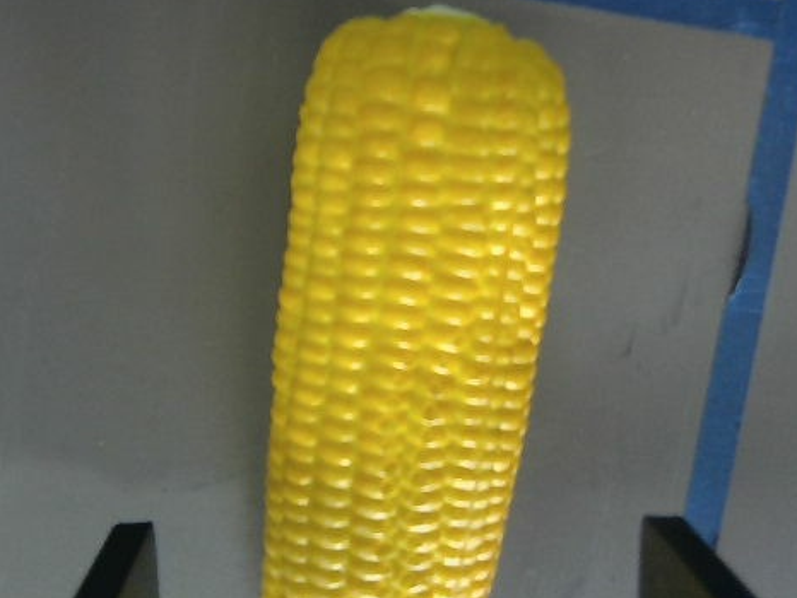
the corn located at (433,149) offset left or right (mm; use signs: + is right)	5
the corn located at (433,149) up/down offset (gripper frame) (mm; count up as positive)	78
